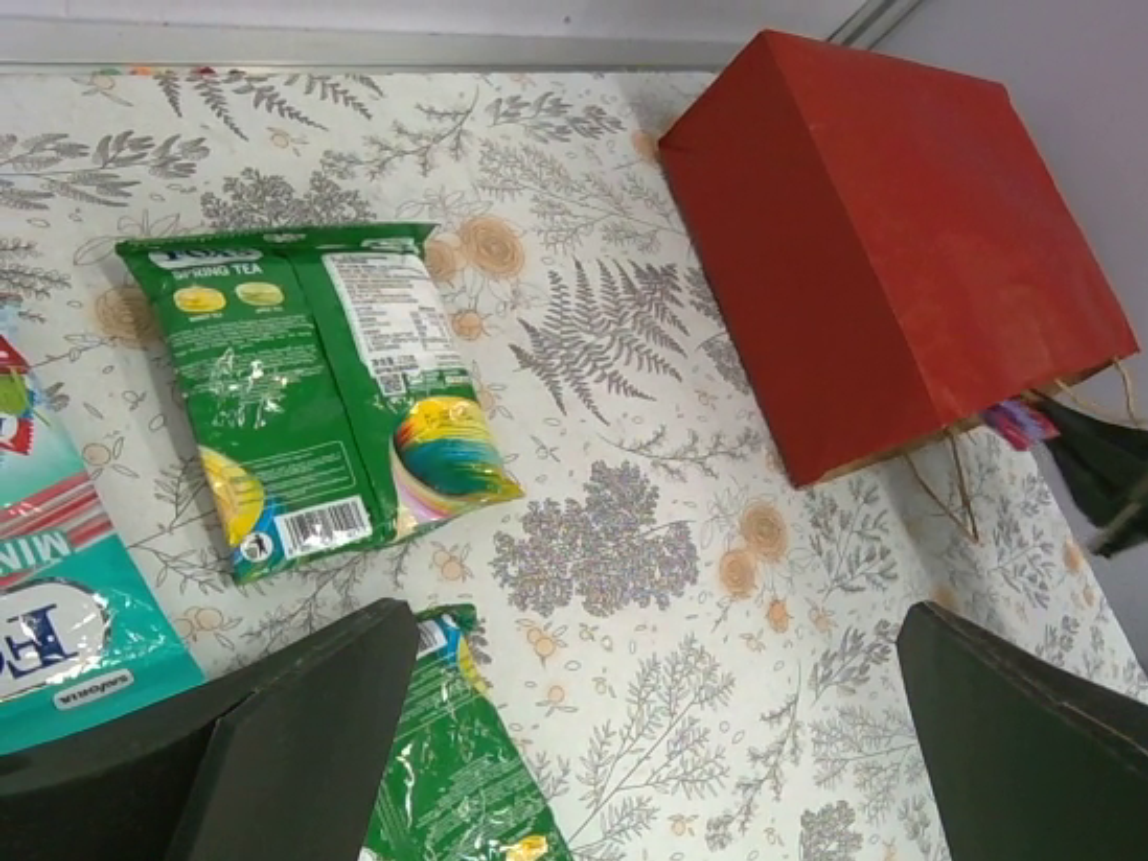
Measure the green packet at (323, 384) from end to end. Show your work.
True size ≈ 14.7 cm
Endpoints: (272, 230), (376, 543)
Size in the image = √((376 − 272)² + (543 − 230)²) = 330 px
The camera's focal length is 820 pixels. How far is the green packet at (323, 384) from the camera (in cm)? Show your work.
Distance = focal length × true size ÷ size in the image = 820 × 14.7 ÷ 330 = 36.5 cm
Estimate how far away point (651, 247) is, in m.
0.542
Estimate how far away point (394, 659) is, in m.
0.140
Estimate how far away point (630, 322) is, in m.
0.510
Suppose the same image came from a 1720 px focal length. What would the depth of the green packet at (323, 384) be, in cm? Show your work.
Distance = focal length × true size ÷ size in the image = 1720 × 14.7 ÷ 330 = 76.6 cm
